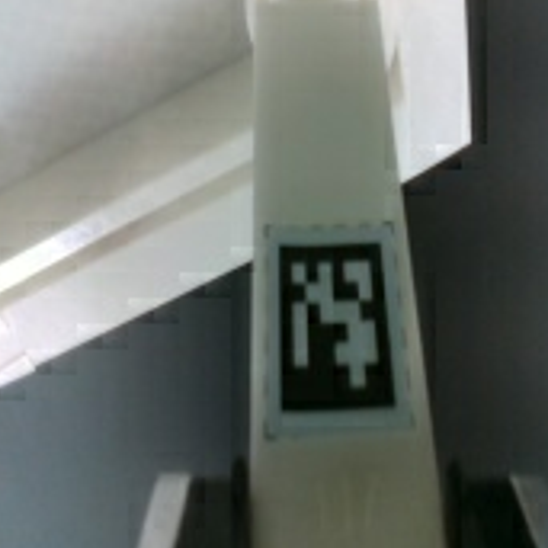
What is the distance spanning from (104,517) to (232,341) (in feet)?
0.385

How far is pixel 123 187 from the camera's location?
17.7 centimetres

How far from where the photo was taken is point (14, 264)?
0.602 feet

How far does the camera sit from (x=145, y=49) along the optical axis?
178mm

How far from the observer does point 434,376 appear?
27.1cm

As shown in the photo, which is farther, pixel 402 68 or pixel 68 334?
pixel 68 334

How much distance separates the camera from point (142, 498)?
305 mm

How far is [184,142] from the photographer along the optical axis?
6.89 inches

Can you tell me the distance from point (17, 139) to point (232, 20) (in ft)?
0.274

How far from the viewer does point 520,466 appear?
0.314 meters

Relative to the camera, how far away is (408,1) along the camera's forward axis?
146 millimetres

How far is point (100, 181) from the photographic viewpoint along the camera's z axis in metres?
0.183

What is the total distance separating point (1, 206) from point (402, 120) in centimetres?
14.8

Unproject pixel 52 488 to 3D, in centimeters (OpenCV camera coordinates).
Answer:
(-12.3, 6.7, 29.6)

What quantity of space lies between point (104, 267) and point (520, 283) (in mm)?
191

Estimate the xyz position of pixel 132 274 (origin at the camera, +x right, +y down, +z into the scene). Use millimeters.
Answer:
(-51, 0, 187)

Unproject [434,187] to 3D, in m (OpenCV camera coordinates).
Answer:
(0.070, -0.021, 0.215)

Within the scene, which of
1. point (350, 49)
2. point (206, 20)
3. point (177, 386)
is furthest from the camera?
point (177, 386)

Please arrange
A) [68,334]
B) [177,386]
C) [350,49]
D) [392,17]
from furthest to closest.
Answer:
[177,386]
[68,334]
[392,17]
[350,49]

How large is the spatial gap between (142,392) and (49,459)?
0.061 m

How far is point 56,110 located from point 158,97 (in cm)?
3.6

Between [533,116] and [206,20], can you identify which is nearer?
[206,20]

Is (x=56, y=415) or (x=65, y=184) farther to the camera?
(x=56, y=415)
